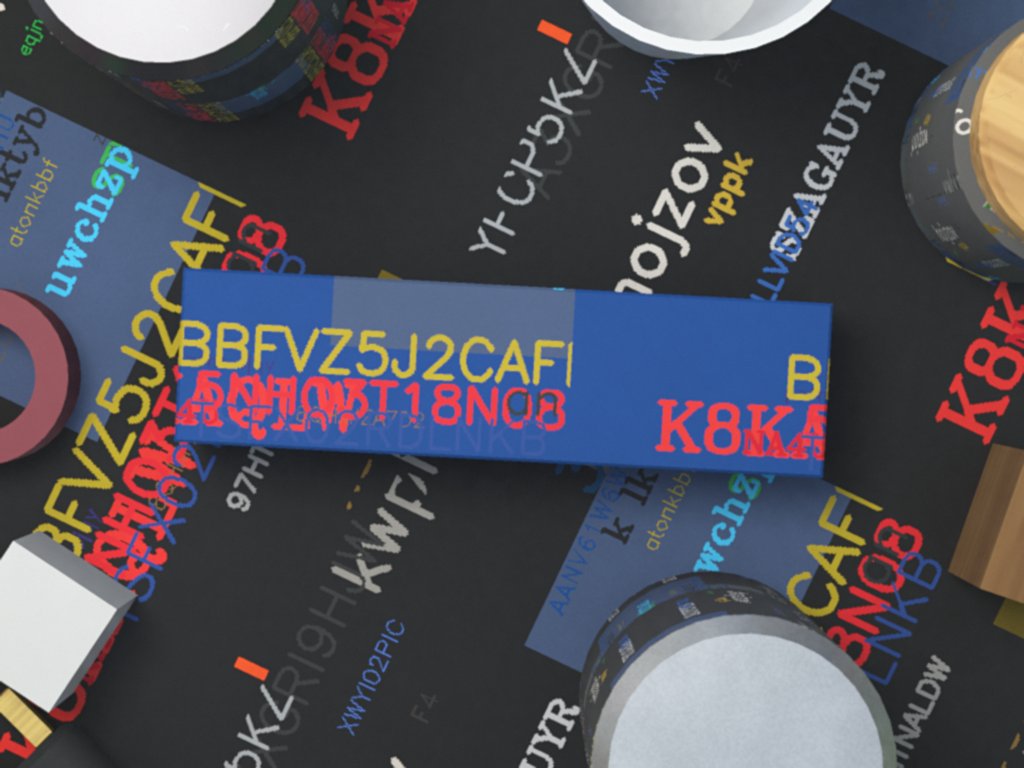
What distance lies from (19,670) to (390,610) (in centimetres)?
10.6

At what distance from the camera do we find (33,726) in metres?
0.64

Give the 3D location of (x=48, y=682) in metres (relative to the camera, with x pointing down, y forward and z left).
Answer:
(0.082, 0.615, 0.127)

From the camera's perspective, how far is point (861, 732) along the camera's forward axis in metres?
0.54

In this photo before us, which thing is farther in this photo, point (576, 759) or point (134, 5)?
point (576, 759)

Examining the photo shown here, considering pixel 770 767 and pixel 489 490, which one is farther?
pixel 489 490

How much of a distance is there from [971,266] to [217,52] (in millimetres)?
223

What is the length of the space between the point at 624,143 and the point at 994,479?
5.58 inches

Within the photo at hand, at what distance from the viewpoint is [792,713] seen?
1.769 ft

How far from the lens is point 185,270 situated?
1.994 feet

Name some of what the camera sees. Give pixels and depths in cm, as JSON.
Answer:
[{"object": "cube", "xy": [53, 618], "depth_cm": 61.5}]

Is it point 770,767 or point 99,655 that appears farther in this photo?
point 99,655

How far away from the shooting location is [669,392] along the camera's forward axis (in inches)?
23.95

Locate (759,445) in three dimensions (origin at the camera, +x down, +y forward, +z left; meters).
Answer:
(0.017, 0.609, -0.067)

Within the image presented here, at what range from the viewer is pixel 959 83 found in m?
0.57

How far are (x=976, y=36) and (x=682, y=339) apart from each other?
0.424ft

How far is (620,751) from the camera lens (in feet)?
1.77

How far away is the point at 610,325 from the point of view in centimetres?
60.8
